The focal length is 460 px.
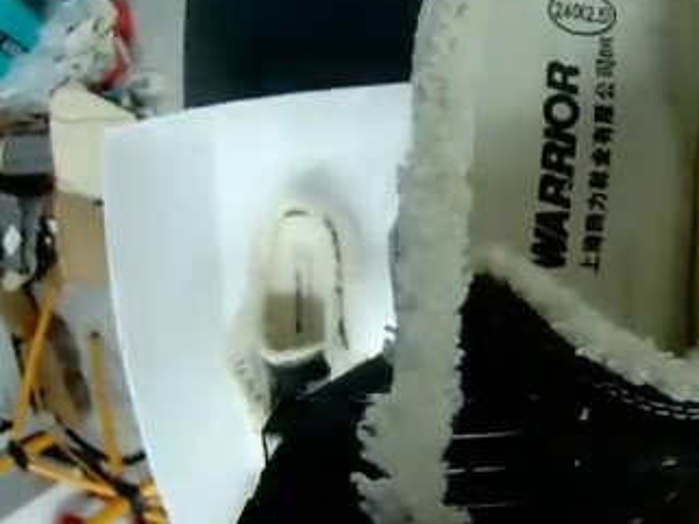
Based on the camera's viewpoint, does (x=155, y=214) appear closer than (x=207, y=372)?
Yes

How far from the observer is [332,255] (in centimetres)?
33.4

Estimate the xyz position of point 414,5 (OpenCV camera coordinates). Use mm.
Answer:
(49, -205, 326)

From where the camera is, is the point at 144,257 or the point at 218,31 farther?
the point at 218,31

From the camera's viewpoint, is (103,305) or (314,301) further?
(103,305)

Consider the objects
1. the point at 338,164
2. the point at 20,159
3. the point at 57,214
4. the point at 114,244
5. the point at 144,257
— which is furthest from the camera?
the point at 57,214

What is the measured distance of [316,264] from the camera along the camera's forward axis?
0.334m

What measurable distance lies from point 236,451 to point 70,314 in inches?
54.90

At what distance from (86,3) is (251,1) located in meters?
1.131

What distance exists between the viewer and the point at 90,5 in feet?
3.509

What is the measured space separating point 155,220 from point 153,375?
11.4 centimetres

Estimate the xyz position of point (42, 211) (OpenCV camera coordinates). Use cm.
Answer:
(-107.1, -12.3, 133.3)

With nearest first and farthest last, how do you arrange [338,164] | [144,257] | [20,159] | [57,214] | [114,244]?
[114,244]
[144,257]
[338,164]
[20,159]
[57,214]

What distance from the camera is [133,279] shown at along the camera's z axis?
298mm

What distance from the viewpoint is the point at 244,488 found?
1.412 feet

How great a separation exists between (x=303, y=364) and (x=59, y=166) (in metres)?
1.180

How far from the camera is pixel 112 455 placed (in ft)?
4.811

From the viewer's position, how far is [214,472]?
1.260 feet

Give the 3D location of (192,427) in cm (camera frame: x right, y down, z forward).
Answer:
(-13.5, 14.3, 36.1)

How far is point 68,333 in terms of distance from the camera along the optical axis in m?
1.496

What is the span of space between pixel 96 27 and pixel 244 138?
1147 mm

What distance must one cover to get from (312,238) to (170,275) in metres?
0.119

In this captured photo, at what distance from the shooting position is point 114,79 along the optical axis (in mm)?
1170
